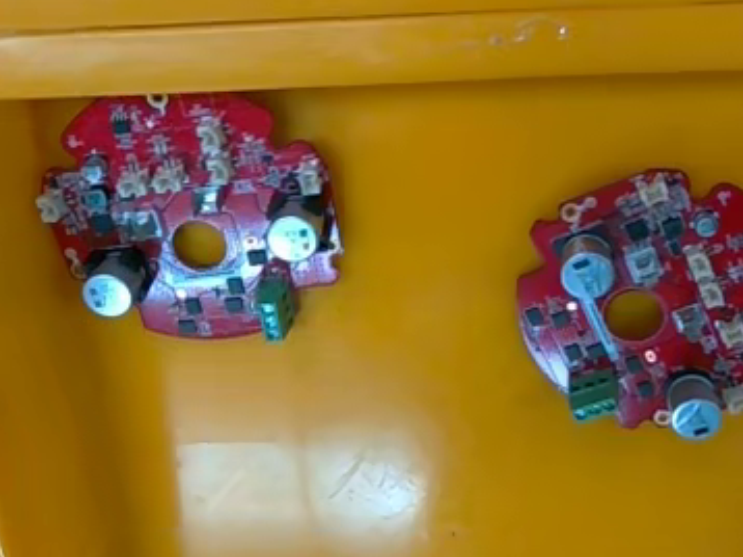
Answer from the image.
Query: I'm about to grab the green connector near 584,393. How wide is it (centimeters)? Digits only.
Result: 1.6
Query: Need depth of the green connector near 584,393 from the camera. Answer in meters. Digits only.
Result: 0.274
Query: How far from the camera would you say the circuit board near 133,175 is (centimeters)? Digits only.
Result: 24.7
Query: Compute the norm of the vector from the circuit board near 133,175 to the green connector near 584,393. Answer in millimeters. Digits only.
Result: 161
